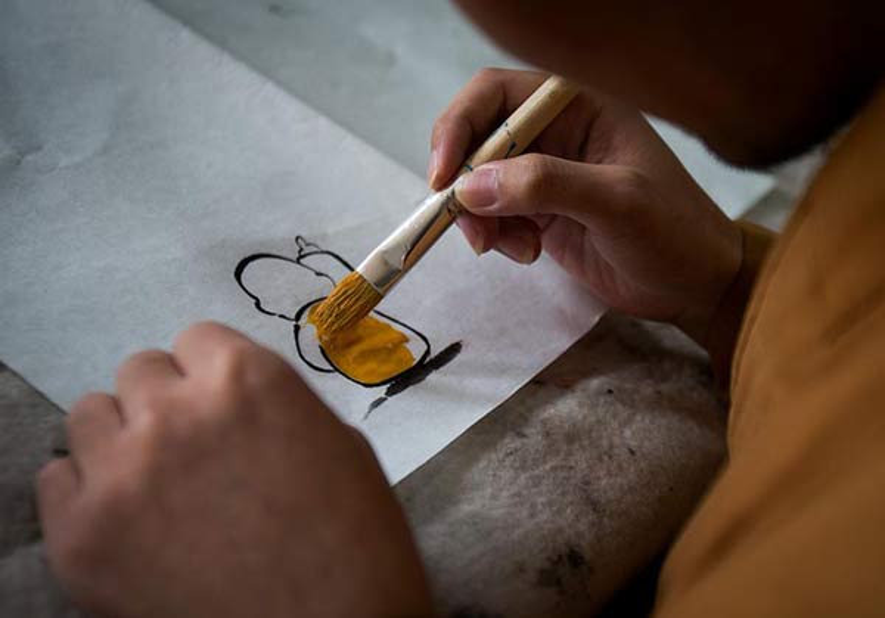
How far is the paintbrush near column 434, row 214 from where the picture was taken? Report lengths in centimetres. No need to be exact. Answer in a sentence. In this image, the depth of the paintbrush near column 434, row 214 is roughly 47 cm.
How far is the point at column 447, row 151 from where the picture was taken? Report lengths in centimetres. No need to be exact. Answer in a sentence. In this image, the depth of the point at column 447, row 151 is roughly 49 cm.
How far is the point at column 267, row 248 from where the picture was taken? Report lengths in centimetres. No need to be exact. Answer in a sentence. In this image, the depth of the point at column 267, row 248 is roughly 48 cm.
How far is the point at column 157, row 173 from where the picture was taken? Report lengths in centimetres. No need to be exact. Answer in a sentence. In this image, the depth of the point at column 157, row 173 is roughly 49 cm.
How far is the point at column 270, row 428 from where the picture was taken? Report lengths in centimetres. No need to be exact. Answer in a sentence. In this image, the depth of the point at column 270, row 428 is roughly 38 cm.
